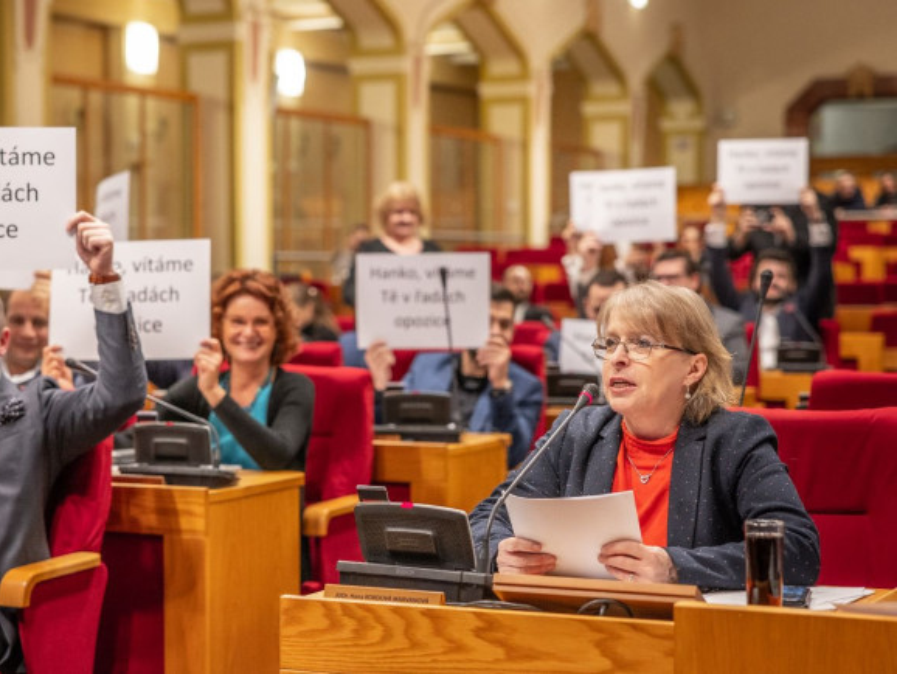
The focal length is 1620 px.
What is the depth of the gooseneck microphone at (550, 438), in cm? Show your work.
Opposite edges: (590, 383), (478, 570)
Real span across the view ≈ 38.0 cm
Span in the image = √((590 − 478)² + (570 − 383)²) = 218 px
Depth = focal length × real span / span in the image = 1620 × 38.0 / 218 = 282.4 cm
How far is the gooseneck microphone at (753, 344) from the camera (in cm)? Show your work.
Opposite edges: (766, 269), (743, 405)
Real span across the view ≈ 28.4 cm
Span in the image = √((766 − 743)² + (405 − 269)²) = 138 px
Depth = focal length × real span / span in the image = 1620 × 28.4 / 138 = 333.4 cm
